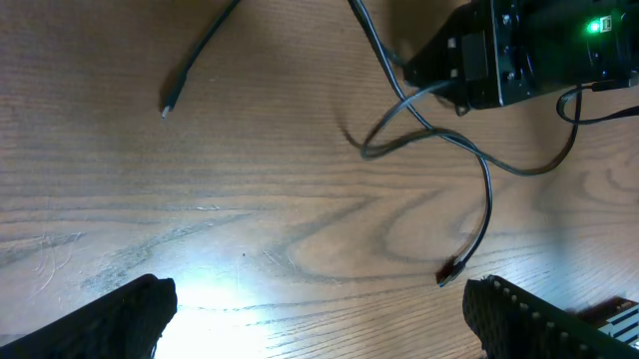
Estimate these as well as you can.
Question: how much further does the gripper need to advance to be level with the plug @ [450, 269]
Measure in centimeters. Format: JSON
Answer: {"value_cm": 19.5}

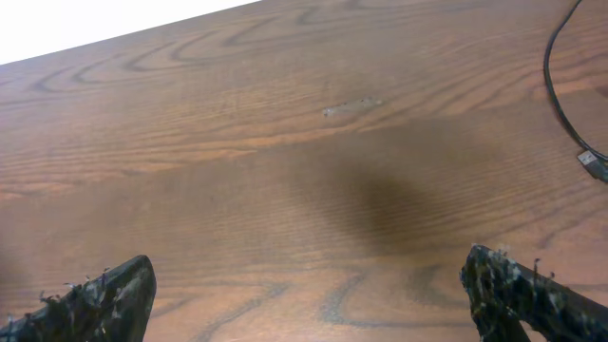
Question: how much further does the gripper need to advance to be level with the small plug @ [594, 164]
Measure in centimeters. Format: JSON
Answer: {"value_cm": 23.5}

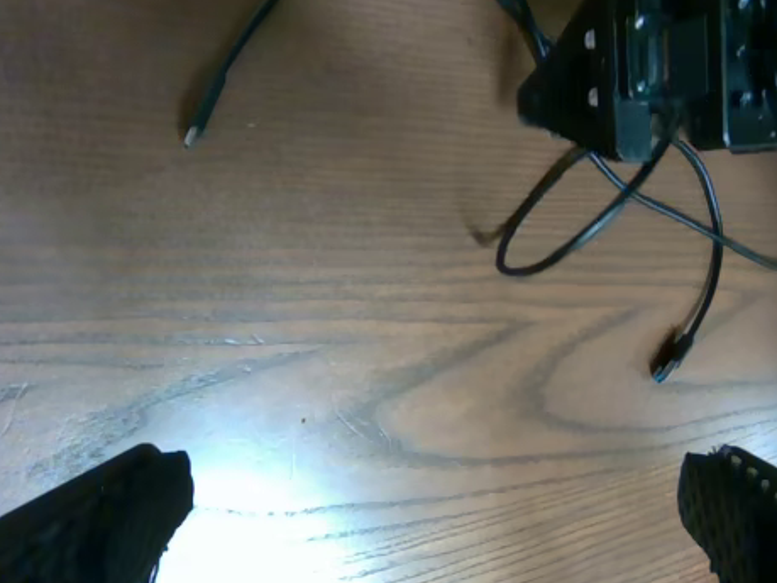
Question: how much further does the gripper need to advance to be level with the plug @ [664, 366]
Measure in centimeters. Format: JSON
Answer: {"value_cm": 21.4}

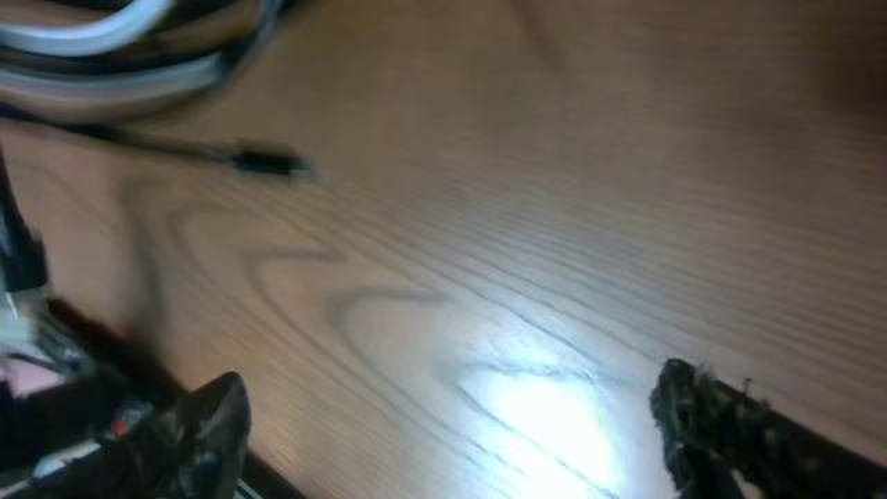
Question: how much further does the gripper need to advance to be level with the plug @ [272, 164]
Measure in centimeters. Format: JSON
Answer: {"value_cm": 26.5}

